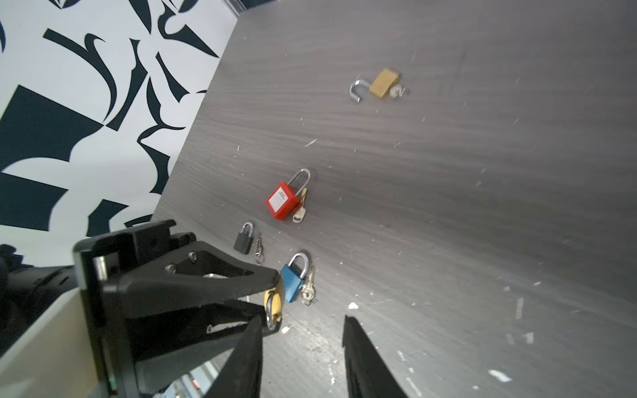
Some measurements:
line length the surface at (x=95, y=94) to the red padlock @ (x=282, y=201) (centimetres) = 54
camera depth of the red padlock @ (x=282, y=201) (centimetres) = 35
distance from camera to the surface at (x=326, y=283) (centimetres) = 30
deeper object, the surface at (x=145, y=118) vs the surface at (x=95, y=94) = surface at (x=145, y=118)
